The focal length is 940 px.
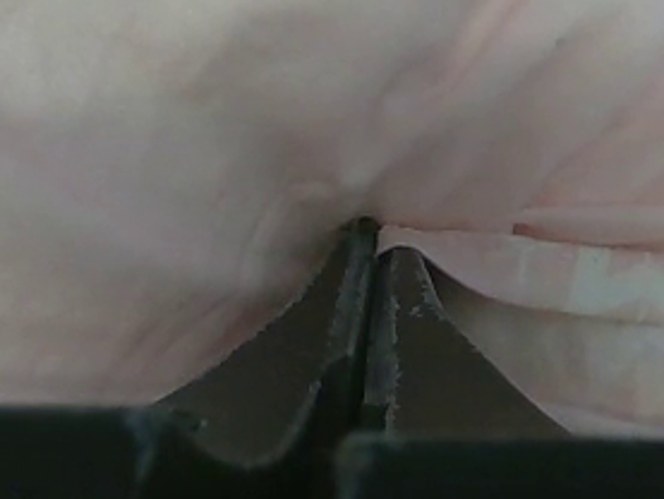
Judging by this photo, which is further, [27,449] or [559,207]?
[559,207]

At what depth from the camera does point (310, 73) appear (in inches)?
6.40

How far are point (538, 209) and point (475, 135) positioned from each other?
0.71 inches

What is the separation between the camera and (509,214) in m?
0.171

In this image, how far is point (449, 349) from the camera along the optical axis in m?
0.098

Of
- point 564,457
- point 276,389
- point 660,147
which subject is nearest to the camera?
point 564,457

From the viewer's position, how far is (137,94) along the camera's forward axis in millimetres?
164

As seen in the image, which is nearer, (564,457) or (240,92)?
(564,457)

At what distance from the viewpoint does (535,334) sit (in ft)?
0.547

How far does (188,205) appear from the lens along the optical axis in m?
0.170

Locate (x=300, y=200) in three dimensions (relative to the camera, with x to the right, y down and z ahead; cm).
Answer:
(-0.5, -0.9, 17.2)

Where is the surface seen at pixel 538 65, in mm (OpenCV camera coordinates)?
(36, -32, 159)

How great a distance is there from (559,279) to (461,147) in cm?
2.9

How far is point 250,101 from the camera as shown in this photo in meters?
0.165

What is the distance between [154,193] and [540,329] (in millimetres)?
72

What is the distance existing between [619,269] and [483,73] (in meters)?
0.042

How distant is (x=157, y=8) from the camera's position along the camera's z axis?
16.2 centimetres

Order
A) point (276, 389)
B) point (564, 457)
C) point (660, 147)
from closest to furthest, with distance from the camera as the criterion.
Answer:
point (564, 457)
point (276, 389)
point (660, 147)

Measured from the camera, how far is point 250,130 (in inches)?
6.56

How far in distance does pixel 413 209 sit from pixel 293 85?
3.2cm

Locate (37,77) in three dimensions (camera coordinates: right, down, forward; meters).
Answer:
(-0.050, -0.030, 0.163)
